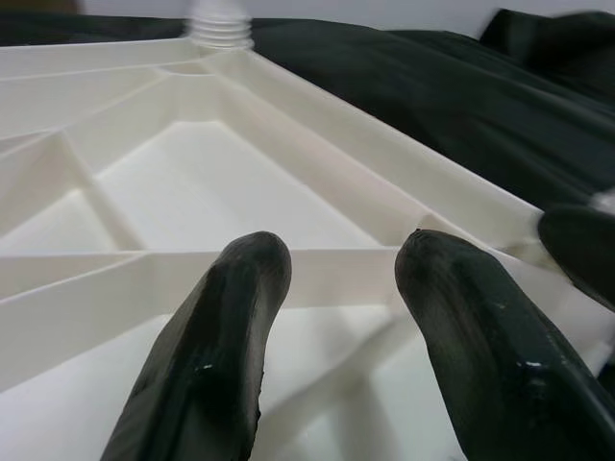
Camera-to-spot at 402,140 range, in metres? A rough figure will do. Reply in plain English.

Around 0.22 m.

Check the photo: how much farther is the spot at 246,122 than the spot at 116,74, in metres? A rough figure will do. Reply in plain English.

by 0.04 m

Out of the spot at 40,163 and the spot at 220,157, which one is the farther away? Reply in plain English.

Looks like the spot at 220,157.

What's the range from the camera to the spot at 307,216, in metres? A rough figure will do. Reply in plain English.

0.22 m, roughly.

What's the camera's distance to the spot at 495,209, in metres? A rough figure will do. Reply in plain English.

Approximately 0.19 m.

